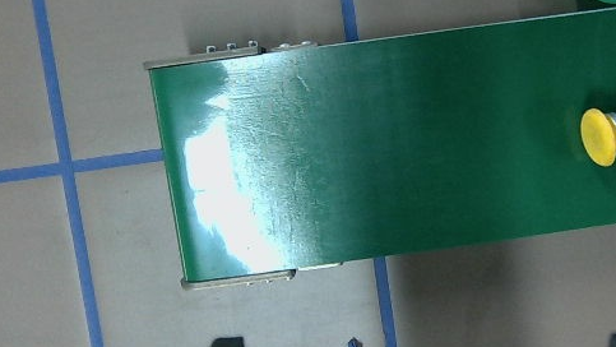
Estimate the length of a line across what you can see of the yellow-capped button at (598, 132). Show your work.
True size: about 3.8 cm
Edge pixels: (591, 109), (609, 164)
Apparent size = sqrt((609 - 591)^2 + (164 - 109)^2) = 58 px
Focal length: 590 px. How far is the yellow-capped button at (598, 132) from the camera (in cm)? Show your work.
Depth = focal length * true size / apparent size = 590 * 3.8 / 58 = 38.7 cm
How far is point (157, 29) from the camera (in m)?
0.464
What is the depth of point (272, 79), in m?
0.395
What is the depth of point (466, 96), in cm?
39.9
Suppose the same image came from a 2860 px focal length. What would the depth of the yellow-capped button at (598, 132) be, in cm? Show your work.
Depth = focal length * true size / apparent size = 2860 * 3.8 / 58 = 187.4 cm
